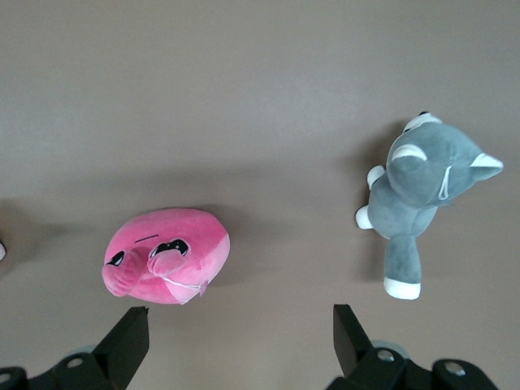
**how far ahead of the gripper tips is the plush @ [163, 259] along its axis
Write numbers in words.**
twenty centimetres

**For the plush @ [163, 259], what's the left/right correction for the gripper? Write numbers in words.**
ten centimetres left

